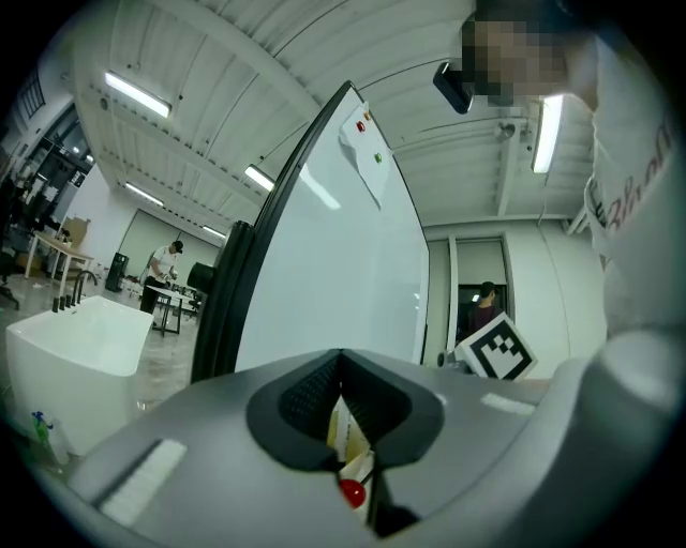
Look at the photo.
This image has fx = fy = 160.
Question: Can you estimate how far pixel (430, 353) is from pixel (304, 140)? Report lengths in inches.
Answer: 91.3

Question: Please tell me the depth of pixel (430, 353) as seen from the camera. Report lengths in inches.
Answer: 70.1

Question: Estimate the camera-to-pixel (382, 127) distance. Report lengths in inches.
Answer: 47.4

